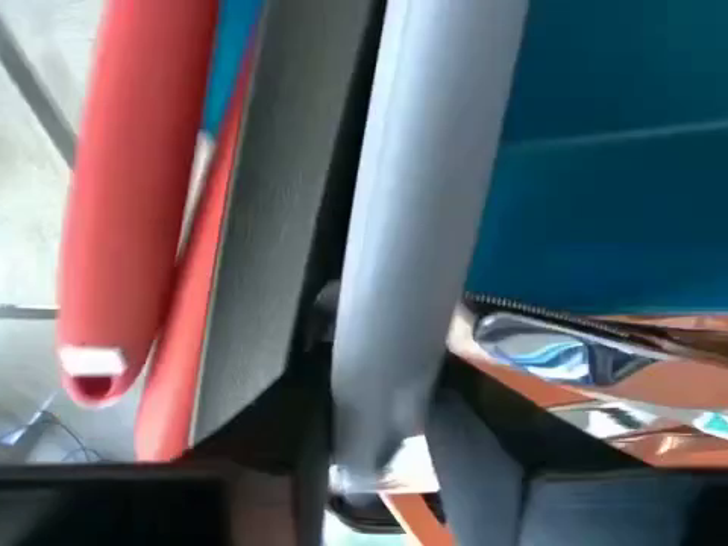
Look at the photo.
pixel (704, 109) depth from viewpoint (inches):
5
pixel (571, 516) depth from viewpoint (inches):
2
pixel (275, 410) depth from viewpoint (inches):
3
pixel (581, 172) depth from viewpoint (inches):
6
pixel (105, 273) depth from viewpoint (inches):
5
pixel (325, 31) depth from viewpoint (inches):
3
